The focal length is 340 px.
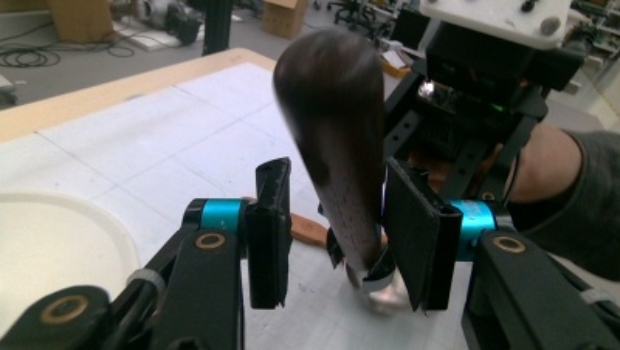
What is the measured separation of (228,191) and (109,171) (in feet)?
0.411

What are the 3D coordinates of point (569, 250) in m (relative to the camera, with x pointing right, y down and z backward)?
(0.191, 0.055, -0.249)

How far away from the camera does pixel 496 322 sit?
0.071 m

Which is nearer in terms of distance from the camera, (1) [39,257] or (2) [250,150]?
(1) [39,257]

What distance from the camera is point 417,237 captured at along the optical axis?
8.0 cm

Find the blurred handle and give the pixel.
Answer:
[337,140]

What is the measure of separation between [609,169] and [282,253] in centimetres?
24.8

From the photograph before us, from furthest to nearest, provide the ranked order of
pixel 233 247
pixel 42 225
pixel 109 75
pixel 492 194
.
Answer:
pixel 109 75 → pixel 42 225 → pixel 492 194 → pixel 233 247

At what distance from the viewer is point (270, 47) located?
269.4cm

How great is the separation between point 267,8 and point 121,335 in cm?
319.7

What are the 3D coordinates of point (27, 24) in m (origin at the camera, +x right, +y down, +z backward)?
(-1.698, -0.907, -1.968)

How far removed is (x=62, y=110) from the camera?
431 mm

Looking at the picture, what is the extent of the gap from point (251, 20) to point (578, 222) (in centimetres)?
333.1

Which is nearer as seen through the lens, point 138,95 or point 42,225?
point 42,225

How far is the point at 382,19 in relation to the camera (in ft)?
12.009

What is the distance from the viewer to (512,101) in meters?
0.167

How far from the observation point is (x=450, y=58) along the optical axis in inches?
5.88

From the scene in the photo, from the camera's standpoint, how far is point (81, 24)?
6.269 feet
